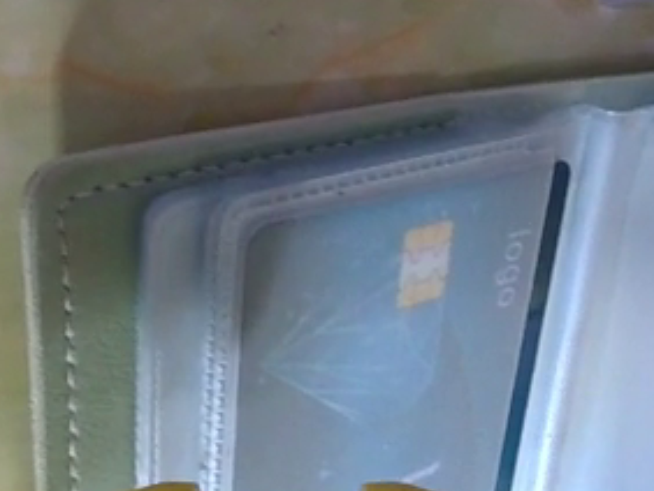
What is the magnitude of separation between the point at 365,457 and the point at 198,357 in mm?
33

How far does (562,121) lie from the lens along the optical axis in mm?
127

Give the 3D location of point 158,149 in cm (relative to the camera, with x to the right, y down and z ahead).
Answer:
(-1.8, -1.0, 9.7)

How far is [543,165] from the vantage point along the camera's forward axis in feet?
0.41

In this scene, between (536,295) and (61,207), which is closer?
(61,207)

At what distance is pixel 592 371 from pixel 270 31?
83 mm

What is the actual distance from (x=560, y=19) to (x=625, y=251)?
39mm

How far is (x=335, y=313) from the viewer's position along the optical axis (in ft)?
0.36

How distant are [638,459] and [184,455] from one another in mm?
101

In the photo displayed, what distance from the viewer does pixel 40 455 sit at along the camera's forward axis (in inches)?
4.06

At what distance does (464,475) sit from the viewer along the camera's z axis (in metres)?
0.14

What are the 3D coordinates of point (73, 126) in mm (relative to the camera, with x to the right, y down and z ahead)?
(-26, -12, 92)

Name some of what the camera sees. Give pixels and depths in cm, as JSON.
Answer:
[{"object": "blue credit card", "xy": [386, 327], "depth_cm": 11.6}]

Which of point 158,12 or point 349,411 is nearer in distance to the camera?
point 158,12

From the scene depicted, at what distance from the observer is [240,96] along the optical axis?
0.10 m

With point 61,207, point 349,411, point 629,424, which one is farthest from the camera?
point 629,424

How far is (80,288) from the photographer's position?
9.4 cm

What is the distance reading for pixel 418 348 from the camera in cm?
12.2
